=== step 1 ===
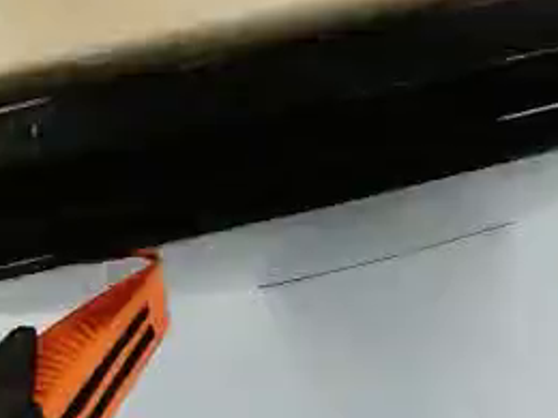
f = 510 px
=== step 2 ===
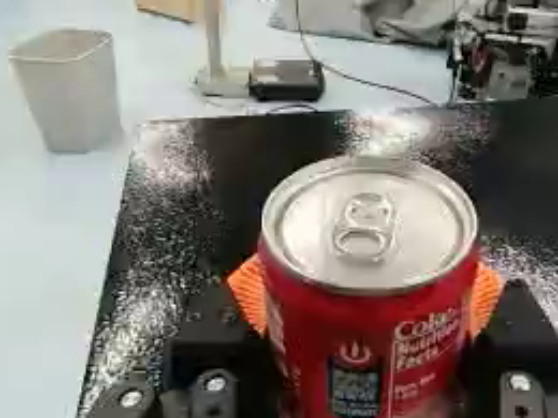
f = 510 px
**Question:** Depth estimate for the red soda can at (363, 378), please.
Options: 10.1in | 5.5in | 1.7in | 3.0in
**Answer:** 5.5in

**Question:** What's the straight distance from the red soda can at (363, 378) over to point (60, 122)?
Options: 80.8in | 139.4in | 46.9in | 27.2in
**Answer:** 80.8in

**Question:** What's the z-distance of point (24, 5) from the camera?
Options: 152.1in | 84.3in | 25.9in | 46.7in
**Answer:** 152.1in

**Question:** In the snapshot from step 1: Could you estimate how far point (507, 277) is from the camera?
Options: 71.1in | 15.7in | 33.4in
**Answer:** 33.4in

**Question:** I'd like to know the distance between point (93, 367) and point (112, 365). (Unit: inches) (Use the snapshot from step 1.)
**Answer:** 0.4in.

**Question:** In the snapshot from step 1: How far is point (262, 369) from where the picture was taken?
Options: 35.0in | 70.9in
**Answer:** 35.0in

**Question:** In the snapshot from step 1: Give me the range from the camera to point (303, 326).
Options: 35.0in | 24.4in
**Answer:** 35.0in

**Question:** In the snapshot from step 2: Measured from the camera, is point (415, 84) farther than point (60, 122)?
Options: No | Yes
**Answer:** Yes

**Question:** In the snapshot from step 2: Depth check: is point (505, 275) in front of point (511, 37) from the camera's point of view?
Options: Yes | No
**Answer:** Yes

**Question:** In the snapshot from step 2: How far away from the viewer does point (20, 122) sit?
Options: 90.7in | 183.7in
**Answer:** 90.7in

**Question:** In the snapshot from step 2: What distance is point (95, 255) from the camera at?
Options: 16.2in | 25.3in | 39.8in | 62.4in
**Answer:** 62.4in

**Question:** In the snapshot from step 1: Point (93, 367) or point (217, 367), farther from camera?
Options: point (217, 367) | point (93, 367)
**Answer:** point (217, 367)

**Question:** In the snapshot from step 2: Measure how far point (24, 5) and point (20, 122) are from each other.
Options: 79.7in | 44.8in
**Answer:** 79.7in

